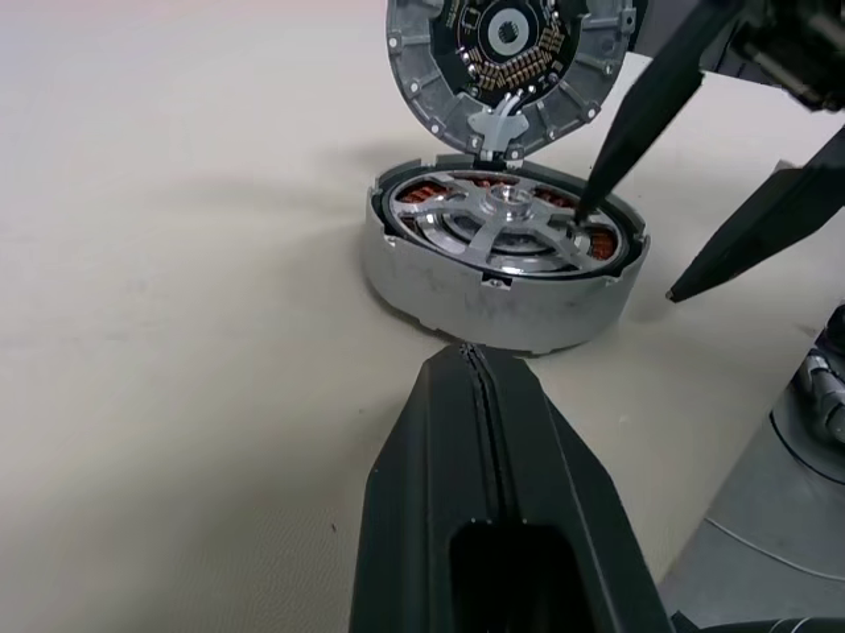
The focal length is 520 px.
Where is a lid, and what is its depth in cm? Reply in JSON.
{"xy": [499, 78], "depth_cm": 18.6}
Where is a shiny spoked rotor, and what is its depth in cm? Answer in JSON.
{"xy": [499, 223], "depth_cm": 17.2}
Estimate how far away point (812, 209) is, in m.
0.14
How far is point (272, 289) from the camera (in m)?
0.18
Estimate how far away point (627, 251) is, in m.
0.17
